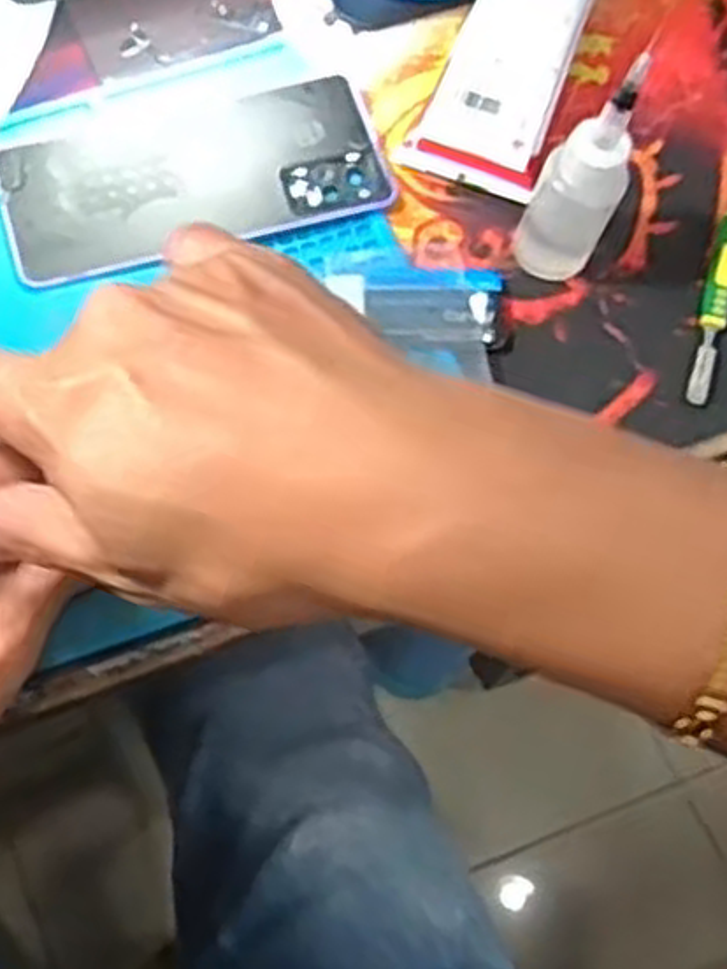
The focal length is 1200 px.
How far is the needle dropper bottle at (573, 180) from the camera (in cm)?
43.5
